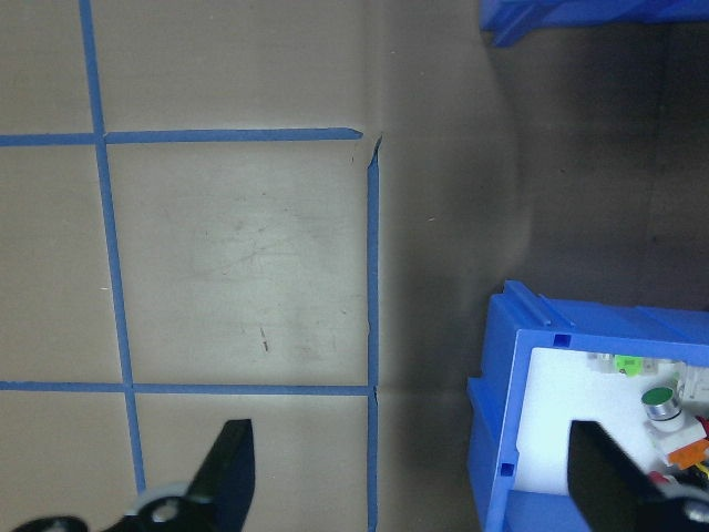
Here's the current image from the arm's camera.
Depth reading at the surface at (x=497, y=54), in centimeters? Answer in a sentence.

Along the camera's viewing axis, the surface at (x=497, y=54) is 42 centimetres out.

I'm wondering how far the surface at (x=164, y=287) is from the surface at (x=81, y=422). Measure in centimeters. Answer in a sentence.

The real-world distance between the surface at (x=81, y=422) and the surface at (x=164, y=287) is approximately 17 centimetres.

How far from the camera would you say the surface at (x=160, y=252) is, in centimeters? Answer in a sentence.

The distance from the camera to the surface at (x=160, y=252) is 47 centimetres.

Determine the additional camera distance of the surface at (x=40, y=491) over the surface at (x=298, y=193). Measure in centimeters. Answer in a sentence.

The difference in camera distance, the surface at (x=40, y=491) minus the surface at (x=298, y=193), is 8 centimetres.

